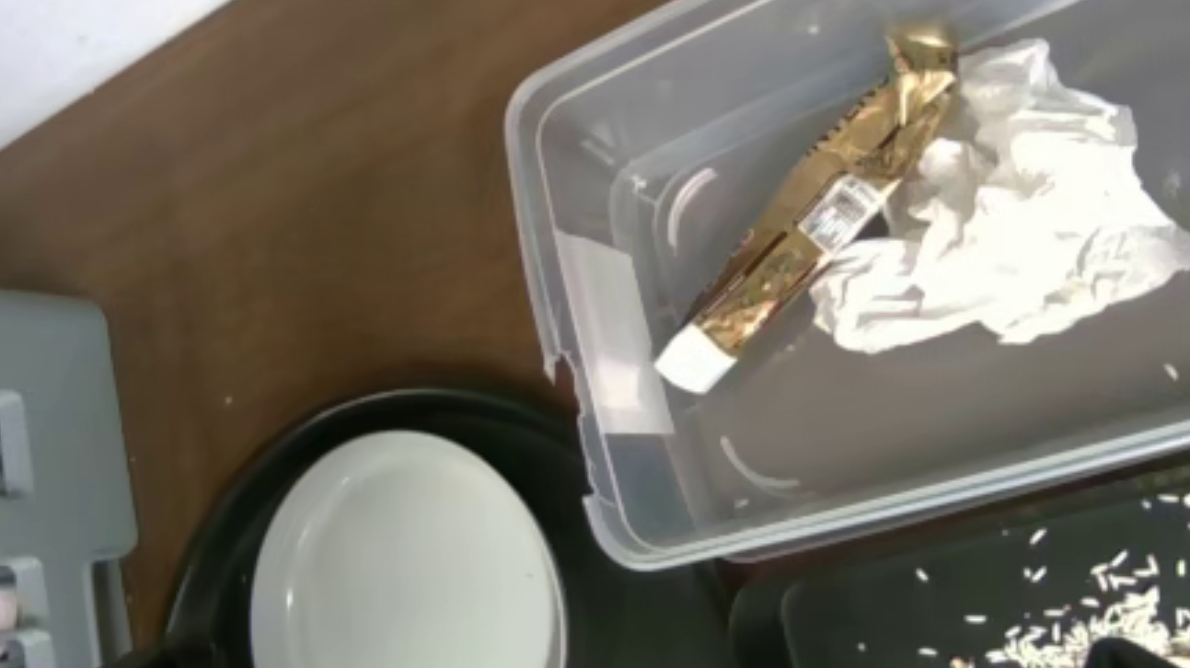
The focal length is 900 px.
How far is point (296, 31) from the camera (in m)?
0.534
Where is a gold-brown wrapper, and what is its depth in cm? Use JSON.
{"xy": [862, 158], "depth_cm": 35.0}
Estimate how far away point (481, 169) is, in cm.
46.8
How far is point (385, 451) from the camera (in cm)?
45.4
